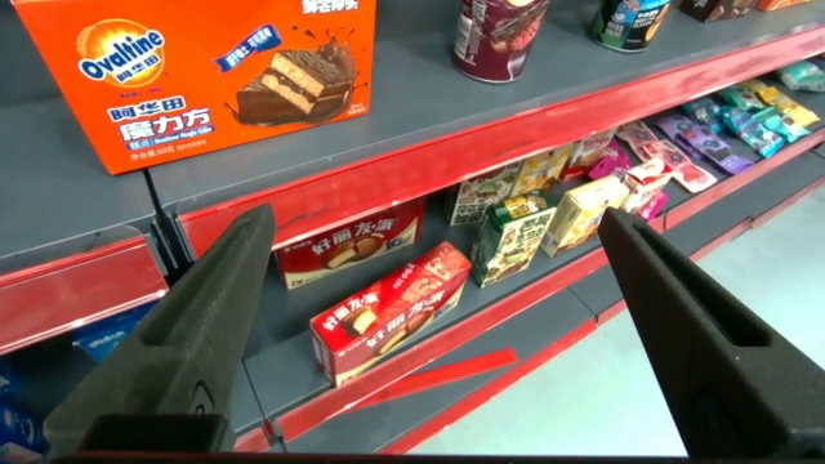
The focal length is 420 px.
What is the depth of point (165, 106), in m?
0.235
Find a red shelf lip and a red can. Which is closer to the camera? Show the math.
Red shelf lip: at (65, 294), depth ≈ 22.1 cm
Red can: at (499, 23), depth ≈ 32.3 cm
Compare the depths: 22.1 < 32.3
Closer: red shelf lip
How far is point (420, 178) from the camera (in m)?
0.315
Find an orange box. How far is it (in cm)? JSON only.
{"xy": [194, 77], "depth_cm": 23.2}
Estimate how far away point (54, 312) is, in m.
0.222
